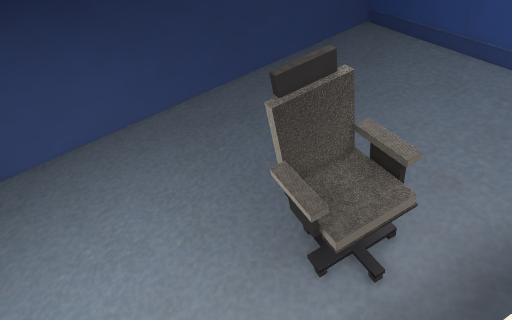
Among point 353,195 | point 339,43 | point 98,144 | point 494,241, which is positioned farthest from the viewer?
point 339,43

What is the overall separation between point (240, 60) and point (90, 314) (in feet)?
10.244

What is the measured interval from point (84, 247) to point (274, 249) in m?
1.576

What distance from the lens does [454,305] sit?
5.945 ft

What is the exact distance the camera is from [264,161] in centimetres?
298.1

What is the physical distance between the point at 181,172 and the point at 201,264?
104.5cm

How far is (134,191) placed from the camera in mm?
3047

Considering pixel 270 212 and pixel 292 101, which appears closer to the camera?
pixel 292 101

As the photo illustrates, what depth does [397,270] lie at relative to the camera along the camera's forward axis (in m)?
2.016

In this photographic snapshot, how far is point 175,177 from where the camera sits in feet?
10.079

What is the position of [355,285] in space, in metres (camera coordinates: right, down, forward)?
(0.608, 0.767, 2.002)

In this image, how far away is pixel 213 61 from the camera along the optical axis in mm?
3967

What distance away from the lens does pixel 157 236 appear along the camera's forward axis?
2.600m

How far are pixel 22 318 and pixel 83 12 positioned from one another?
264.4cm

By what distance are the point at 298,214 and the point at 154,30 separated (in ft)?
8.883

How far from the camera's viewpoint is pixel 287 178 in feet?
5.640

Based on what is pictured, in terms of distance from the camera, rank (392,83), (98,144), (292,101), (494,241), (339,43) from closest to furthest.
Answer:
(292,101)
(494,241)
(392,83)
(98,144)
(339,43)

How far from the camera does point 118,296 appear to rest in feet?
7.485

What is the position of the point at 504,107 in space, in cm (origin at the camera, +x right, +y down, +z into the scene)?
(216.4, -45.7, 285.4)

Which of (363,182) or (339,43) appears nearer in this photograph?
(363,182)

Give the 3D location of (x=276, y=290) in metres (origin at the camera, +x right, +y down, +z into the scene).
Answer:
(0.130, 0.829, 2.081)

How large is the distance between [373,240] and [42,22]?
132.82 inches

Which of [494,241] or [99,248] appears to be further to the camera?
[99,248]
